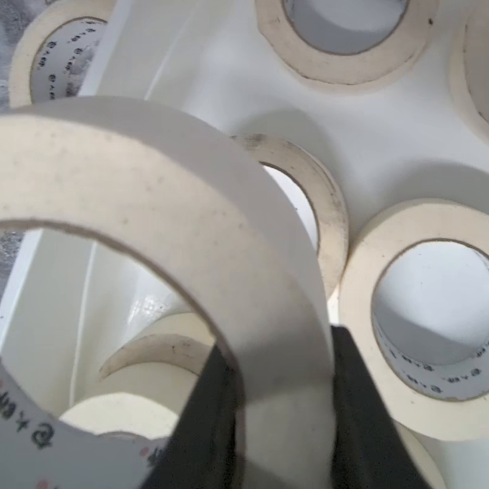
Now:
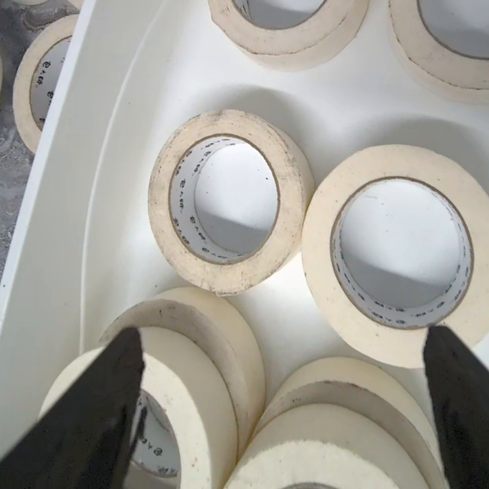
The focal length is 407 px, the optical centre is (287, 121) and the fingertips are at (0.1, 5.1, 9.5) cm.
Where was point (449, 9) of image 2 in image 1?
out of view
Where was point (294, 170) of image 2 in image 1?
[339, 215]
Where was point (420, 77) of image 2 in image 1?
[483, 131]
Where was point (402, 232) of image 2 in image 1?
[437, 287]
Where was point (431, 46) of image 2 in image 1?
out of view
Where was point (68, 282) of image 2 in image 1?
[68, 311]
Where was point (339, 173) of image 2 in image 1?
[389, 227]
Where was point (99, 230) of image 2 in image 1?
[103, 257]
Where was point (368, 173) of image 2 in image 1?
[421, 232]
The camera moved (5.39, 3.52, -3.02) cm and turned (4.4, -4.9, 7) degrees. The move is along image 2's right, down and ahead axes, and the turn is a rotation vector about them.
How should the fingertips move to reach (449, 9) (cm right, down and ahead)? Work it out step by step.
Match in image 1: out of view, so can't triangulate
Depth by eye ~ 28.9 cm
Right of the camera ~ 11.5 cm
Down from the camera ~ -7.4 cm
Offset = (right, down, depth) - fingertips = (11.5, -7.4, 28.9) - (0.1, 5.1, 9.5) = (11.4, -12.5, 19.4) cm
Between the fingers? no
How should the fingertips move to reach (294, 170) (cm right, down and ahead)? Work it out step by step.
Match in image 1: (339, 215)
Lens distortion: small
Corrected for the turn = (339, 215) rotated by (-4.4, 4.9, -7) degrees = (390, 241)
Disparity in x = 390 - 294 = 96 px
Pixels from centre = 390 - 287 = 103 px
Depth = (focal length * move right - pixels from centre * move ahead) / disparity = (407 * 5.39 - 103 * (-3.02)) / 96 = (2193.73 - (-311.06)) / 96 = 2504.79 / 96 = 26.1 cm
Right of the camera ~ 0.4 cm
Down from the camera ~ 2.9 cm
Offset = (right, down, depth) - fingertips = (0.4, 2.9, 26.1) - (0.1, 5.1, 9.5) = (0.3, -2.2, 16.6) cm
Between the fingers? no
